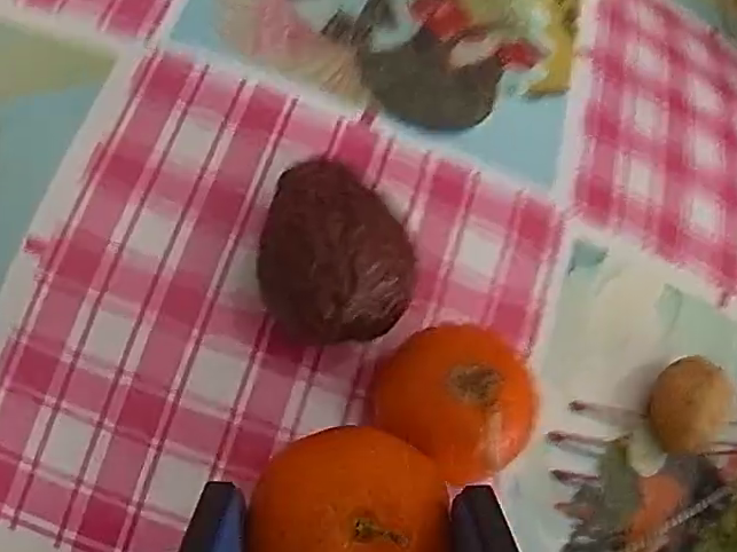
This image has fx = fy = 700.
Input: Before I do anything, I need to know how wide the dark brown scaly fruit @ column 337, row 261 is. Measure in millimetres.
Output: Maybe 33 millimetres.
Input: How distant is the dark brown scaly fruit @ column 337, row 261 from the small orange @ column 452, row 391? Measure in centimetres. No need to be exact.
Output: My estimate is 3 centimetres.
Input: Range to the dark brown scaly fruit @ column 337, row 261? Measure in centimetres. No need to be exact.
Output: Estimated at 14 centimetres.
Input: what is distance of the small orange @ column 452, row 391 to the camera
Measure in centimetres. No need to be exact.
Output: Approximately 14 centimetres.
